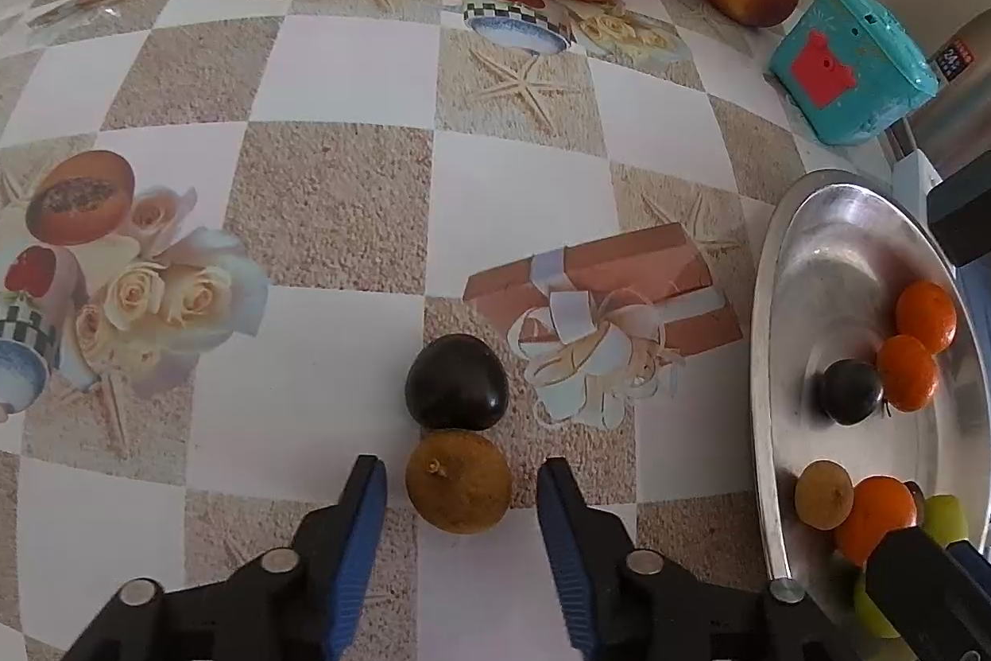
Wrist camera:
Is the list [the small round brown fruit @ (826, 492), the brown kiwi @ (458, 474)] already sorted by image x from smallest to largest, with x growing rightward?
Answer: no
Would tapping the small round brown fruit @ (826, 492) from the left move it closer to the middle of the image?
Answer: no
